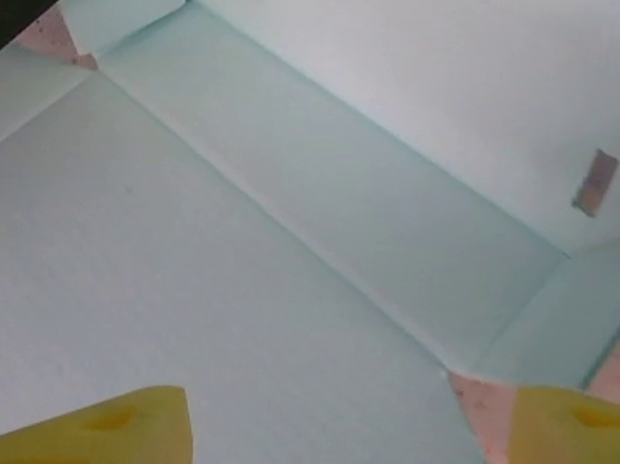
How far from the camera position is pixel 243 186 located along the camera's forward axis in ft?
0.598

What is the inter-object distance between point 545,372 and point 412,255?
4.5cm

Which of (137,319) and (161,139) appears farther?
(161,139)

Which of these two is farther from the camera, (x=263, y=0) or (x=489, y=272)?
(x=263, y=0)

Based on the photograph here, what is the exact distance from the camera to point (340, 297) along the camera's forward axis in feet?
0.544

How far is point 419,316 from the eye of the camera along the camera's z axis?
0.161 meters

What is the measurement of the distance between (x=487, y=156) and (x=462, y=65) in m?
0.025

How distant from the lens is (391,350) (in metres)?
0.159

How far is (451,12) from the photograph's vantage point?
0.137 metres

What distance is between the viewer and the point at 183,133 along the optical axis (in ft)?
0.628

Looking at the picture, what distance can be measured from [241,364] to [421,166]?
69mm

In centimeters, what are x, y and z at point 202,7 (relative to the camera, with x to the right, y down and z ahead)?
(-3.5, -7.2, 21.1)

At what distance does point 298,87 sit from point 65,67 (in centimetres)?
7.4

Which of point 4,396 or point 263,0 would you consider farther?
point 263,0

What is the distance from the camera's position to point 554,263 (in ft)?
0.529

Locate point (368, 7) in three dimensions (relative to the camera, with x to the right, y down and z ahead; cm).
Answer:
(1.4, -5.4, 15.5)

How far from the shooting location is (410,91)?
16.4 centimetres

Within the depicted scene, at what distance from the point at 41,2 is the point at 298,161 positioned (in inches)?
2.96

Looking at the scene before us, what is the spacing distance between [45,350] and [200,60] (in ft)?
0.305

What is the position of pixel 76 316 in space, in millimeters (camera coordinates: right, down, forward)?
(-58, 21, 170)

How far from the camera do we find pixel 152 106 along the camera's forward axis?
196 mm
